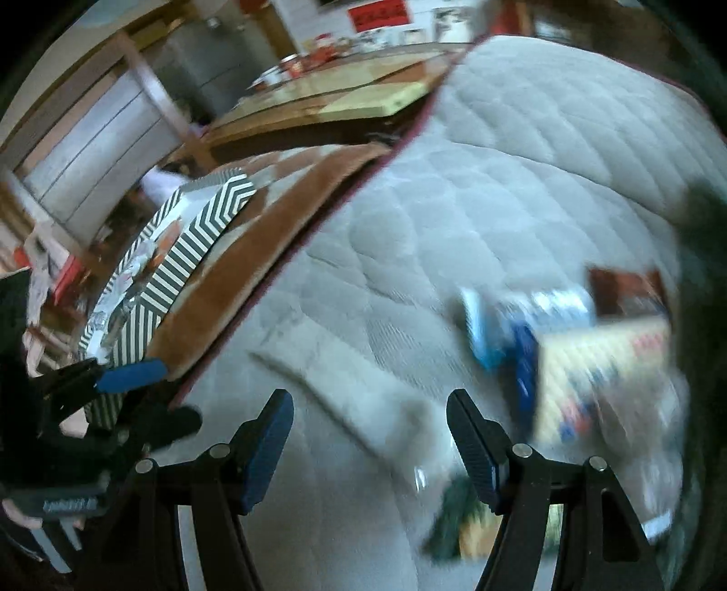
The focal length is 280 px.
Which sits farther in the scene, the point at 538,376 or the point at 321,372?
the point at 321,372

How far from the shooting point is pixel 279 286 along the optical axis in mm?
243

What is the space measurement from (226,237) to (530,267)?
0.953 feet

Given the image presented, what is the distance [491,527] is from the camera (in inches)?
4.01

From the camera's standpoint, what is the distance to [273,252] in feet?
0.797

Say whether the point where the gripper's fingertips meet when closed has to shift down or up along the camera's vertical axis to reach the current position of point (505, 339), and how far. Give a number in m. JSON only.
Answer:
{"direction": "up", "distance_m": 0.028}

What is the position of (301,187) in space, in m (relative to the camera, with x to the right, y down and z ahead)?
(-0.067, -0.143, 0.267)

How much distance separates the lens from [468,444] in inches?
3.41

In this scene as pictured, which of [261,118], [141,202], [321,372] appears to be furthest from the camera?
[141,202]

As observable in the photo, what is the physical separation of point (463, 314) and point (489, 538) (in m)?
0.133

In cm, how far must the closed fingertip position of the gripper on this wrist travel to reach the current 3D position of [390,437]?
3.6

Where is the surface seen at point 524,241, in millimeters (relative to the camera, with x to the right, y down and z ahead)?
(124, -64, 187)

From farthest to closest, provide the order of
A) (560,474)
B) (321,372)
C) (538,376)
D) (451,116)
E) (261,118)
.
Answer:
(261,118), (451,116), (321,372), (538,376), (560,474)

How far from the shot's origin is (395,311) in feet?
0.609

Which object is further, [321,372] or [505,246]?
[505,246]

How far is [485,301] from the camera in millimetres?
147

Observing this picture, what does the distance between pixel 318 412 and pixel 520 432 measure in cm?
12.2

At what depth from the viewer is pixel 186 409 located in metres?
0.122

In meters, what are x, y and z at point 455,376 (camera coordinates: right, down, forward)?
(0.051, 0.030, 0.153)

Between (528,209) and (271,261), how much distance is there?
0.781ft

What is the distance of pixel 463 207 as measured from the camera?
0.720 ft

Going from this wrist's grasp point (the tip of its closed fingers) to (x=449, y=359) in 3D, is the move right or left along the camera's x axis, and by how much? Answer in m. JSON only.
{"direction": "right", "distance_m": 0.048}

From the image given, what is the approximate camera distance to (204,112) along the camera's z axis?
164.7 cm

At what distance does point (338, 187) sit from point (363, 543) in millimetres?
304

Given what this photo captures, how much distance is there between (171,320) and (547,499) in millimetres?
300

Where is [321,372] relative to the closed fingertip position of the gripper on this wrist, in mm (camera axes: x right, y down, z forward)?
(-26, -8, 30)

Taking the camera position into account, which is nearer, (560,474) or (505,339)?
(560,474)
